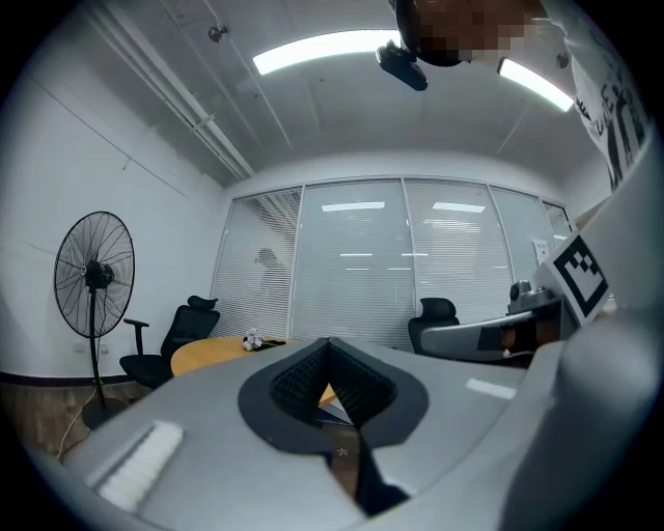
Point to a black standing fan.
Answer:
(95, 275)

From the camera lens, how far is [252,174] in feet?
6.66

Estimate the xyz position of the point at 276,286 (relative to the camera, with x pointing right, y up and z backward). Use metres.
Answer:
(-0.509, -0.252, -1.504)

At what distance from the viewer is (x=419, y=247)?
130.8 centimetres

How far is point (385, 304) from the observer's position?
1.25m

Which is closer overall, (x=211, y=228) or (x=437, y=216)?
(x=437, y=216)

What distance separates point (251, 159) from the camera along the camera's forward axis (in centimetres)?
216.8

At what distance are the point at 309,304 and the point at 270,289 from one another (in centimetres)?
44.4

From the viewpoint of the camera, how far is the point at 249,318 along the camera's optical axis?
147.0 centimetres

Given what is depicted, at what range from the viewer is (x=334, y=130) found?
197.4cm

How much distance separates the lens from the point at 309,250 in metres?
1.54

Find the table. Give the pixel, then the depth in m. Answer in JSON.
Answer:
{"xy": [206, 353], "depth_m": 0.668}

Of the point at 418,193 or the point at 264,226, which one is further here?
the point at 264,226

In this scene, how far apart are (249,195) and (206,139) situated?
2.997ft

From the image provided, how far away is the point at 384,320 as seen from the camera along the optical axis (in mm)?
1217

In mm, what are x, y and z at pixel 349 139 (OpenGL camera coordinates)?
(307, 1726, -1856)

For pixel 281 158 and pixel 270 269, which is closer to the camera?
pixel 270 269

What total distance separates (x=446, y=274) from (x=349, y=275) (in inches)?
35.12

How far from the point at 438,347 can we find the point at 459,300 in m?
1.48
